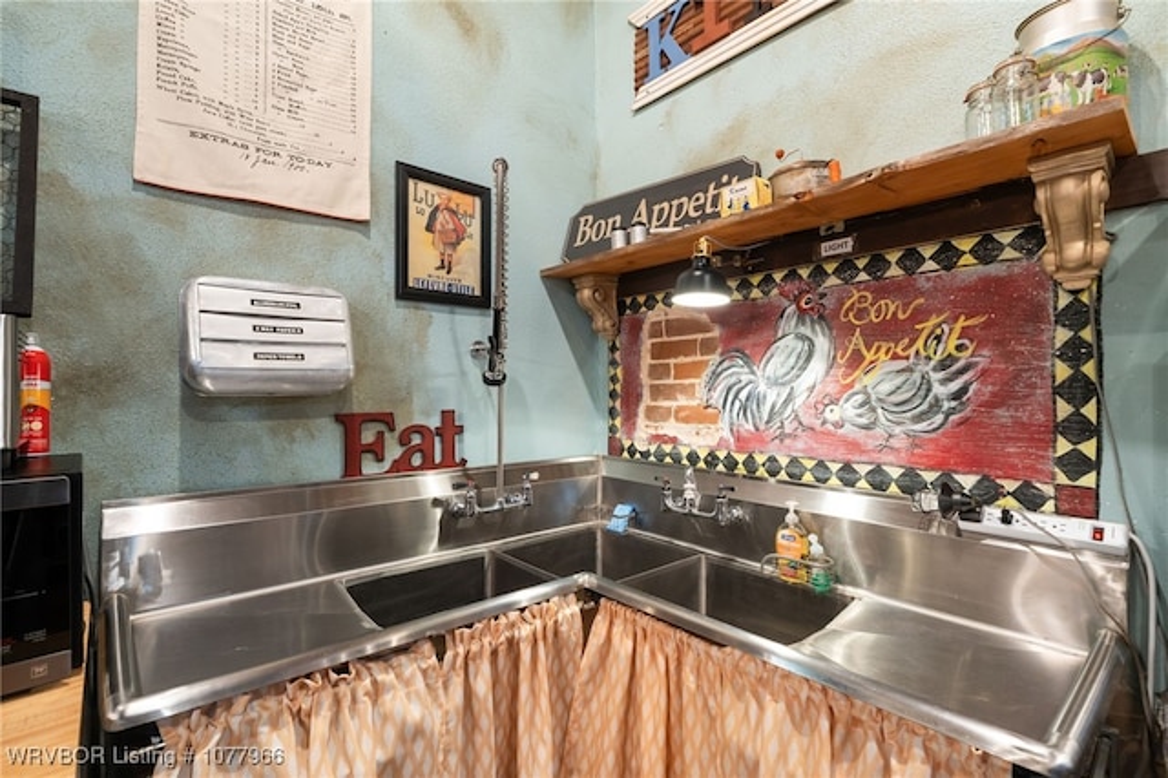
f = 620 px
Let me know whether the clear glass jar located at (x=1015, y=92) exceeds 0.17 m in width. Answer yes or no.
no
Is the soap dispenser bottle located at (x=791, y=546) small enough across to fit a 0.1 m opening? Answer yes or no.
yes
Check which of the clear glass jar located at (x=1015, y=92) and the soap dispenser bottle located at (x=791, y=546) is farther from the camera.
soap dispenser bottle
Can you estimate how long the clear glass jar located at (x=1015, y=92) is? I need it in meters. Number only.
0.14
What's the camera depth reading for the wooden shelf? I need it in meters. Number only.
1.38
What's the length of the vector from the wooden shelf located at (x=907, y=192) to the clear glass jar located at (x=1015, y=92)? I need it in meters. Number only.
0.25
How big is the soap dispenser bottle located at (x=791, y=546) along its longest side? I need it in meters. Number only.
0.20
